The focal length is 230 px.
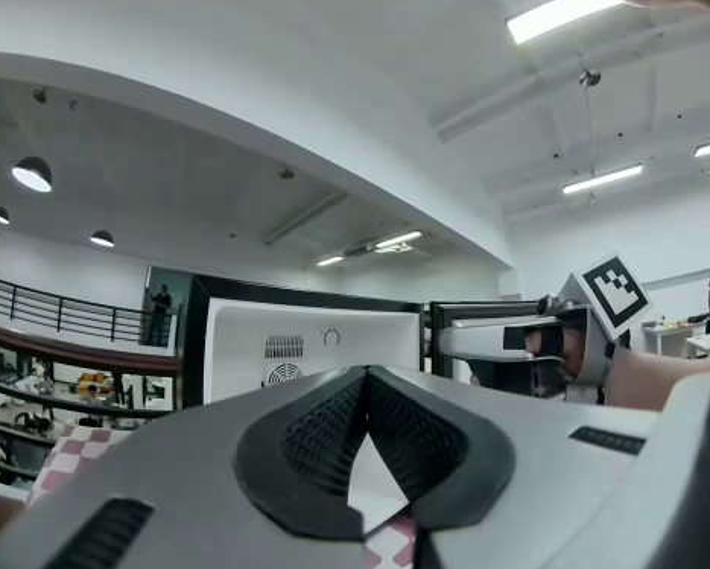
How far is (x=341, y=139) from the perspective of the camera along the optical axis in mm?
1405

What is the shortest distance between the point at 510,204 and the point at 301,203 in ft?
12.341

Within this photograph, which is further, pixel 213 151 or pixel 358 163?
pixel 213 151

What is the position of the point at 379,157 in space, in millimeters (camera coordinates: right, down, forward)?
(189, -1010, 1651)

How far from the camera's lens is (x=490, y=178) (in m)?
3.118

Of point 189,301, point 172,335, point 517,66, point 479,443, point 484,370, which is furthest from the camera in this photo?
point 172,335

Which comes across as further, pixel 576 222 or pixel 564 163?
pixel 576 222

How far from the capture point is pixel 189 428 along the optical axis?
0.057 metres

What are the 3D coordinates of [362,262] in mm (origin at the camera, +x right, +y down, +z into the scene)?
(195, -575, 5989)

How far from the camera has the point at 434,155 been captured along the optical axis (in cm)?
229.1

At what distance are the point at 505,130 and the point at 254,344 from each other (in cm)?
339.5

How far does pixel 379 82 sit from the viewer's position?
1.789 m

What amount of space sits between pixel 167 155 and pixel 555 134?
16.621 ft

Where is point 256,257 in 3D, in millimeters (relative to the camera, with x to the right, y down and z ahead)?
(-2272, -579, 5049)

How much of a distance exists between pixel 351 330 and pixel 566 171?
4431 mm

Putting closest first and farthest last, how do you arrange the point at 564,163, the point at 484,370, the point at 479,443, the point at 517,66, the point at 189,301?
1. the point at 479,443
2. the point at 484,370
3. the point at 189,301
4. the point at 517,66
5. the point at 564,163

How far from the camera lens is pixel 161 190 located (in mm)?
2830

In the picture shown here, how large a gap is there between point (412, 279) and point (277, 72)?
4612mm

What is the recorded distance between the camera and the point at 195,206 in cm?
334.4

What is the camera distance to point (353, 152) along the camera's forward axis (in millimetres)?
1467

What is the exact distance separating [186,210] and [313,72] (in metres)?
3.476

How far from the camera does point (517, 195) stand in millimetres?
3297
